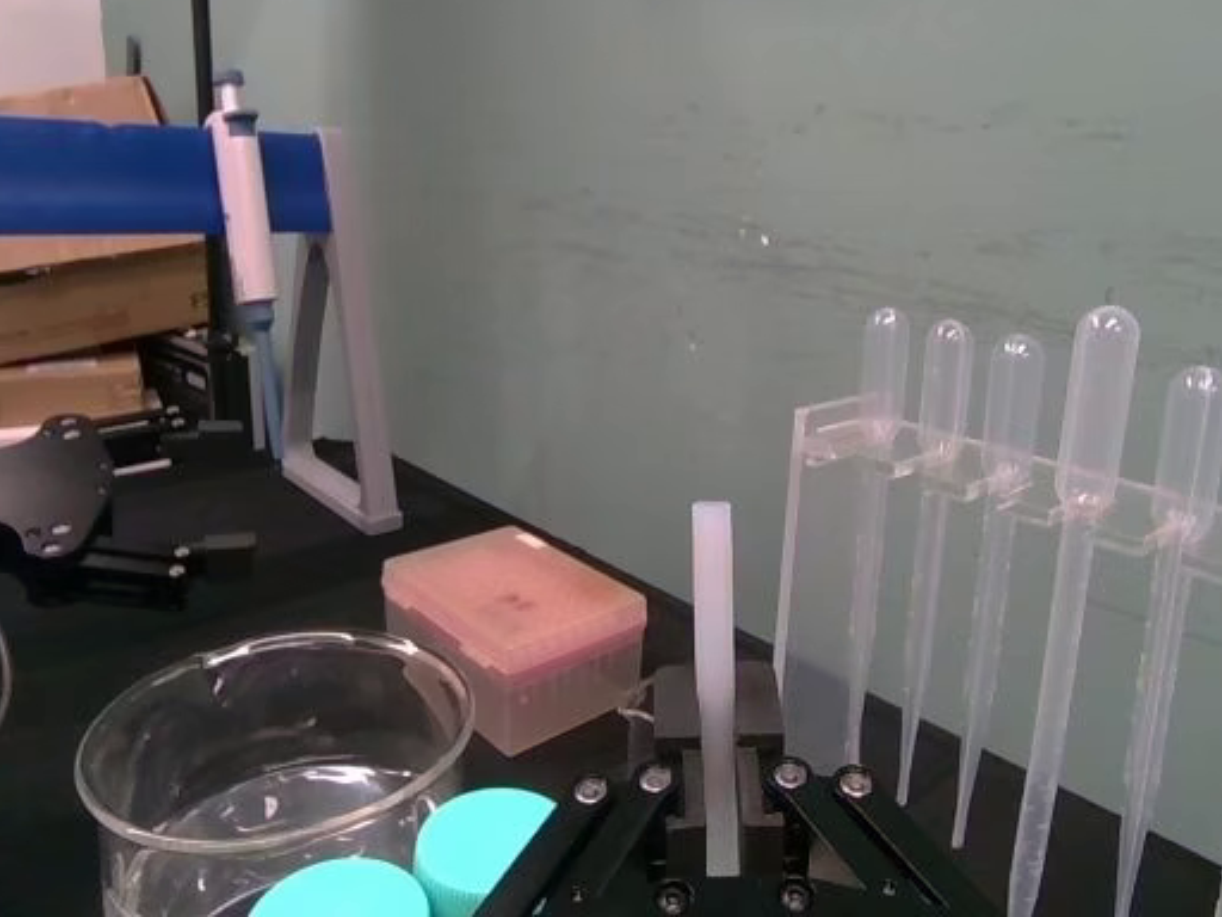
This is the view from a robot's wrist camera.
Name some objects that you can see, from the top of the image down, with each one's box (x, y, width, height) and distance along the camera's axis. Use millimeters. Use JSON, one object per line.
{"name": "clear plastic pipette", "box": [1007, 306, 131, 611], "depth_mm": 224}
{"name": "clear plastic pipette", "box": [845, 308, 64, 456], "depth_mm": 285}
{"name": "clear plastic pipette", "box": [897, 320, 77, 485], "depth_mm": 269}
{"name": "white micropipette", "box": [952, 334, 93, 514], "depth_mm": 246}
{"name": "pink plastic box", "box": [382, 528, 265, 227], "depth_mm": 419}
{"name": "glass beaker", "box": [76, 630, 397, 287], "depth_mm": 267}
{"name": "teal cap", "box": [415, 788, 139, 129], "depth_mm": 196}

